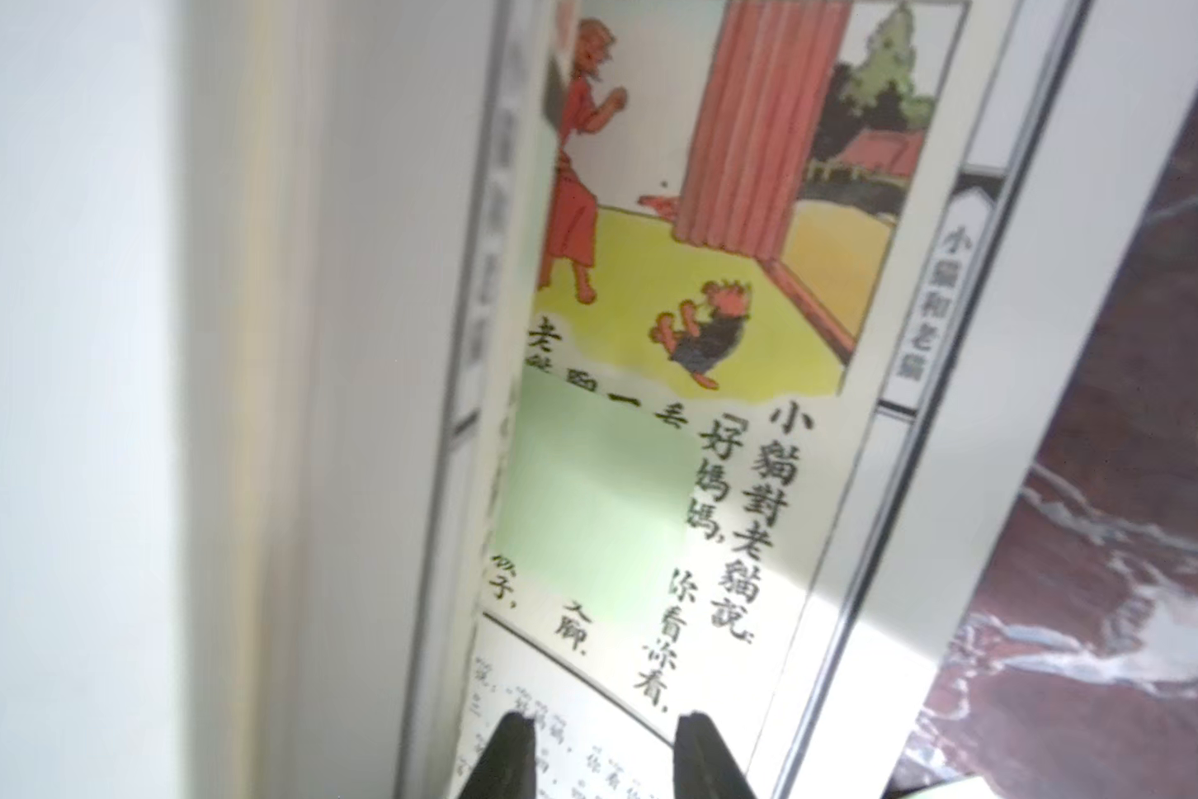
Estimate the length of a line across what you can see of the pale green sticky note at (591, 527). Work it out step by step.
True size ≈ 5.2 cm
Edge pixels: (579, 602), (613, 401)
Apparent size = √((613 - 579)² + (602 - 401)²) = 204 px
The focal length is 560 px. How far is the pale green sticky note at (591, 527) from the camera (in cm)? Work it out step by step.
Distance = focal length · true size / apparent size = 560 · 5.2 / 204 = 14.3 cm
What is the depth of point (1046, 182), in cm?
9.1
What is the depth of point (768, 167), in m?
0.110
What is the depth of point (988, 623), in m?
0.106
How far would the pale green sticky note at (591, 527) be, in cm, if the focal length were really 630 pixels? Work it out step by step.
Distance = focal length · true size / apparent size = 630 · 5.2 / 204 = 16.1 cm
